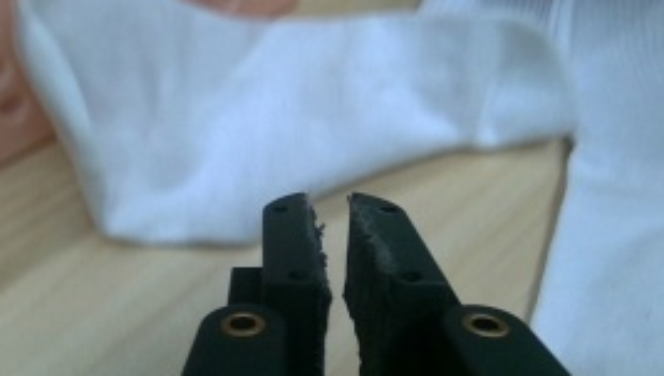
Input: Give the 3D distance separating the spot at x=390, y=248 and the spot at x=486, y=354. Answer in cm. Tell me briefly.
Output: 2.5 centimeters or so.
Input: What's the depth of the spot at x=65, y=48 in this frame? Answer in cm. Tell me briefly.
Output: I'd say 14.8 centimeters.
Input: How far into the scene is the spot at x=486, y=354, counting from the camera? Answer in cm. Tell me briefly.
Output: It's 6.7 centimeters away.
